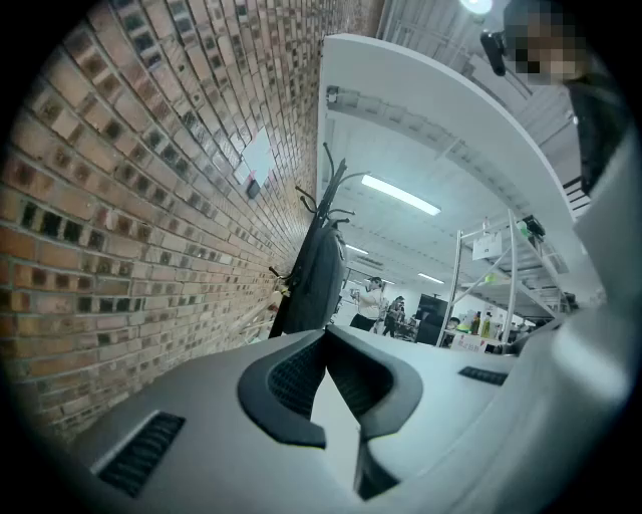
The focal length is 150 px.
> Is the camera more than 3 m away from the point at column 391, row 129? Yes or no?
No
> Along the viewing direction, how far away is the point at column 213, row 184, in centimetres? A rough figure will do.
51
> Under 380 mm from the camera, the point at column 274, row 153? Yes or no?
No
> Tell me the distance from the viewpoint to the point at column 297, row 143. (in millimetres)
1058
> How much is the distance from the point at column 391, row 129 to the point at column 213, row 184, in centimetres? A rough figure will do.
185
